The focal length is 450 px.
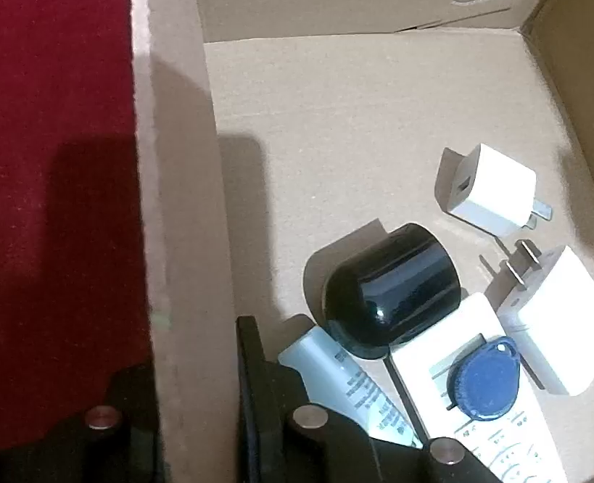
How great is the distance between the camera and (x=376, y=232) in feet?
0.597

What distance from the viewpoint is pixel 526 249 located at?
0.186m

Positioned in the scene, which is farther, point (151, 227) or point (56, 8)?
point (56, 8)

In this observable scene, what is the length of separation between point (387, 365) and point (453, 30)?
17.6 centimetres

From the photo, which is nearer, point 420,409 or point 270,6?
point 420,409

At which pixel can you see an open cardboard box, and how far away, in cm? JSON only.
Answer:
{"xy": [178, 165], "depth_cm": 7.6}

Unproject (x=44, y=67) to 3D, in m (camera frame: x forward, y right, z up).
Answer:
(0.189, -0.126, 0.089)

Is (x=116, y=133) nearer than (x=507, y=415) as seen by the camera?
No

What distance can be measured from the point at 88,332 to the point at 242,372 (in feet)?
0.291

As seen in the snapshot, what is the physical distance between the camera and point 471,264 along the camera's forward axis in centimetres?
18.4

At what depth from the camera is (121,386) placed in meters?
0.085

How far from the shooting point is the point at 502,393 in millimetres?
151

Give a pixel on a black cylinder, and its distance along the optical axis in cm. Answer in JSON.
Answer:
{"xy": [396, 287], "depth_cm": 14.1}

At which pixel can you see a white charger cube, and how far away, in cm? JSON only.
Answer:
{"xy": [487, 187], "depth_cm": 16.5}

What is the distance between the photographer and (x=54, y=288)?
158 millimetres

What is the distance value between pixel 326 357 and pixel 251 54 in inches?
5.51

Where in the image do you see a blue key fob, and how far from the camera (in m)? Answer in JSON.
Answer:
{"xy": [484, 379], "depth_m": 0.152}

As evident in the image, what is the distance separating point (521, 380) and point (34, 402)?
190 mm

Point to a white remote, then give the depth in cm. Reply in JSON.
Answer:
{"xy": [506, 432], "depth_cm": 15.0}

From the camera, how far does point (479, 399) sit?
149 mm

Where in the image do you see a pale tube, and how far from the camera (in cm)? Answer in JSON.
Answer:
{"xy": [353, 389], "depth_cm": 14.5}

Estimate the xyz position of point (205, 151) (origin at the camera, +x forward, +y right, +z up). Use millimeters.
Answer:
(98, -20, 20)

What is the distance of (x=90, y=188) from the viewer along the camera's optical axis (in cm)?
17.2
